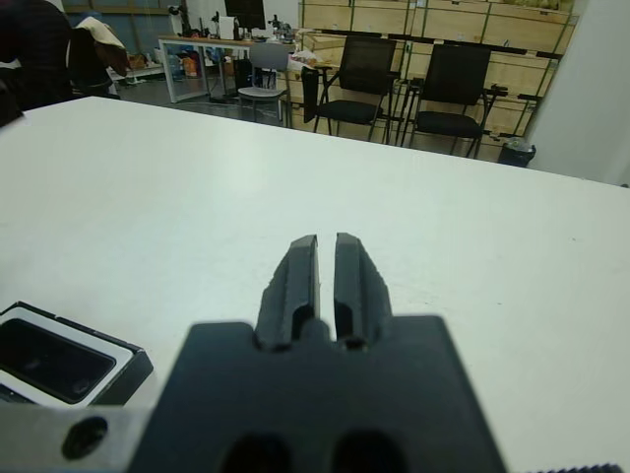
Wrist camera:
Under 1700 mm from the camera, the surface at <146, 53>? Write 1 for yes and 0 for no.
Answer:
0
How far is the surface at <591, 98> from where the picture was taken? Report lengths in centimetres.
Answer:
184.4 cm
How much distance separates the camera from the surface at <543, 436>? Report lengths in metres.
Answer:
0.168 m
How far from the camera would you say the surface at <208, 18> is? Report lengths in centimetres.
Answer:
328.6 cm
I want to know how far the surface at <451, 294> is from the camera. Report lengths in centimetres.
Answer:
25.5 cm
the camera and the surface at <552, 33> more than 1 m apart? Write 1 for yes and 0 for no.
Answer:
1
